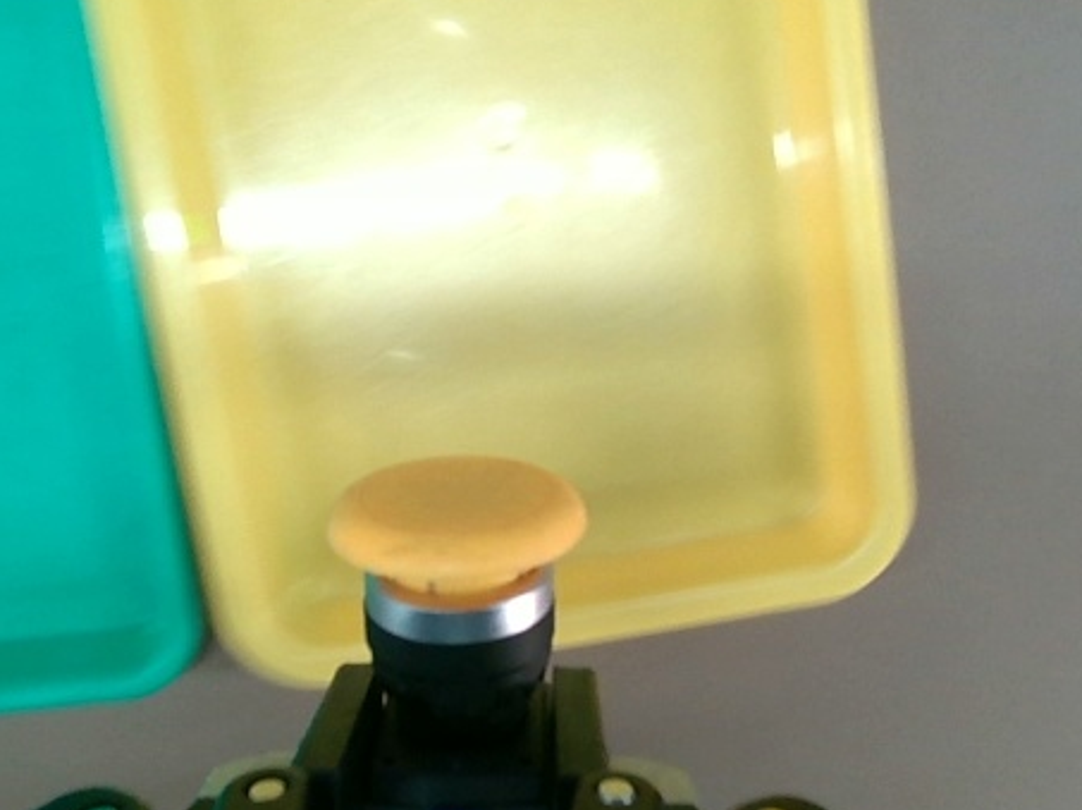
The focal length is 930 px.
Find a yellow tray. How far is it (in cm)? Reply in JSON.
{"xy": [495, 132], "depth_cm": 34.9}
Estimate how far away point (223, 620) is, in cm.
34.7
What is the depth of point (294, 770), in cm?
12.3
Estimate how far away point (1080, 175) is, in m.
0.365
